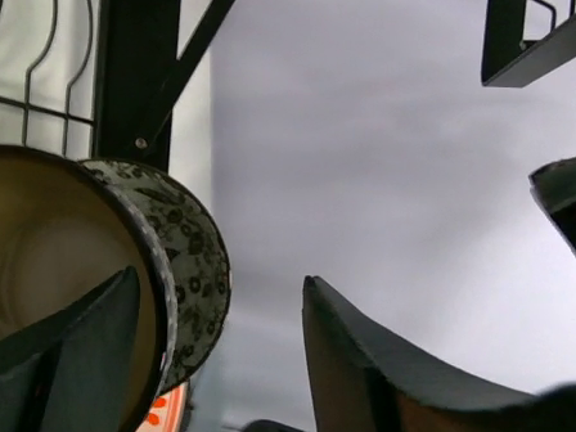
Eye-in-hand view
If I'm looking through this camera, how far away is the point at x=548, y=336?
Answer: approximately 73.1 cm
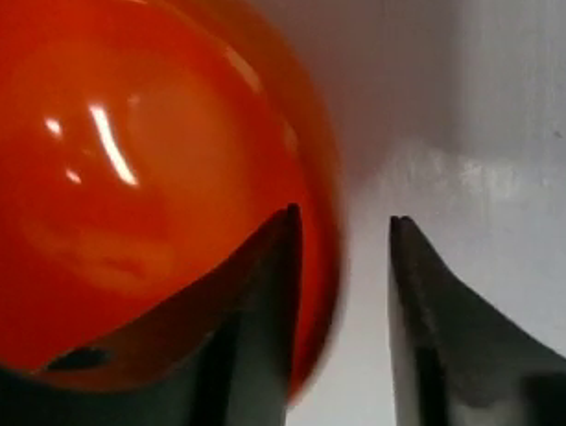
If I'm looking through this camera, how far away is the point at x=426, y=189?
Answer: approximately 17.6 cm
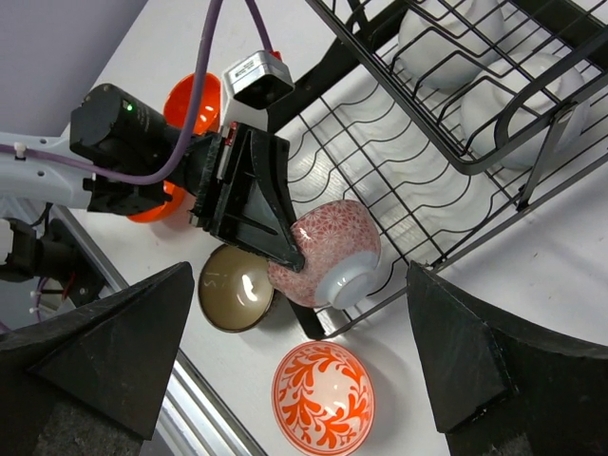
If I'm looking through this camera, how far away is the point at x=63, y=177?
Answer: approximately 34.6 cm
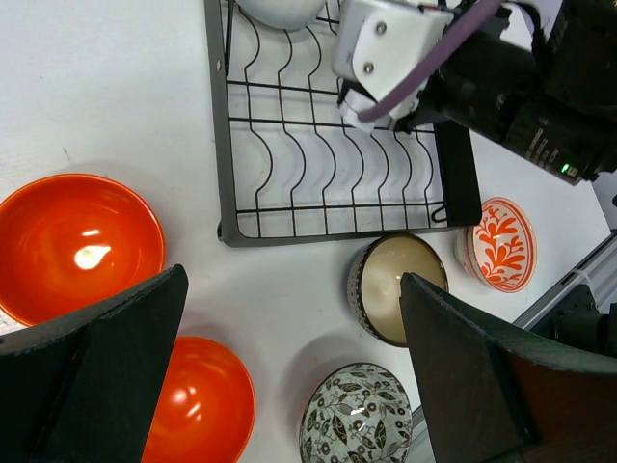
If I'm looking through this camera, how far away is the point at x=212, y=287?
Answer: approximately 34.8 cm
